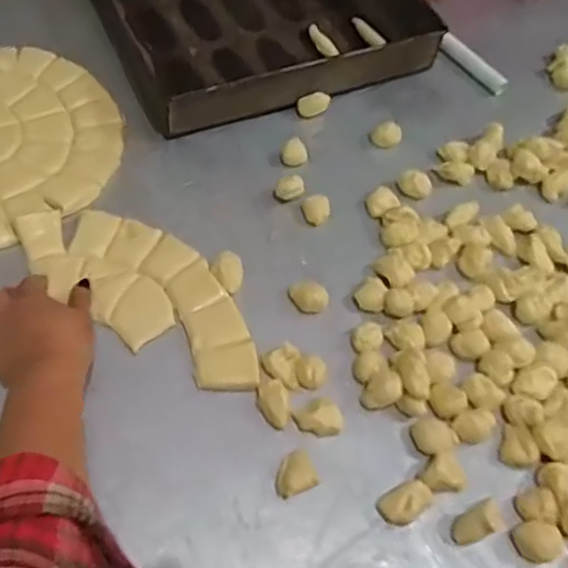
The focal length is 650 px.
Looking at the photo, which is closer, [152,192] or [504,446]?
[504,446]

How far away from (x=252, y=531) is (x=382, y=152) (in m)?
0.43

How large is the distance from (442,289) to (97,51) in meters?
0.52

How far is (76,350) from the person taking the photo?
1.607ft

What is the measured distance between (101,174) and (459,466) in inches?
17.73

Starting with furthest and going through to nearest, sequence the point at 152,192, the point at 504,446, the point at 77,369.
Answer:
1. the point at 152,192
2. the point at 504,446
3. the point at 77,369

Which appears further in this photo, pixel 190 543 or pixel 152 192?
pixel 152 192

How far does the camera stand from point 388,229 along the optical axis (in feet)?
2.22

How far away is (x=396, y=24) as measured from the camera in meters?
0.83

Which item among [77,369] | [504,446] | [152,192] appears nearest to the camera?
[77,369]

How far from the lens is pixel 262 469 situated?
543 millimetres

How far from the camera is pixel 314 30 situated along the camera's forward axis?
2.734ft

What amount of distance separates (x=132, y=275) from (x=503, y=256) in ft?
1.23

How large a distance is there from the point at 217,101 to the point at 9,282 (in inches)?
11.32

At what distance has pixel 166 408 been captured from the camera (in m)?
0.56

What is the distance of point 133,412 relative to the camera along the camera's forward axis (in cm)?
55.6

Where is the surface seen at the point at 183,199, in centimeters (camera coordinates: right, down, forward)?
(-10.8, -9.0, 68.9)

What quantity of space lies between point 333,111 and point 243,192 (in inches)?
6.26

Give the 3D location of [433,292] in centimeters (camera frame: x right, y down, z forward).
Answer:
(13.9, 0.7, 63.2)

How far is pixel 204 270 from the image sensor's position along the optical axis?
62.5 centimetres

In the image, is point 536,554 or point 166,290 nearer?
point 536,554

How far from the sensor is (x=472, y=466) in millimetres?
560

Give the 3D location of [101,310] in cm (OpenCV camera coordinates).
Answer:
(-17.0, 2.4, 59.3)
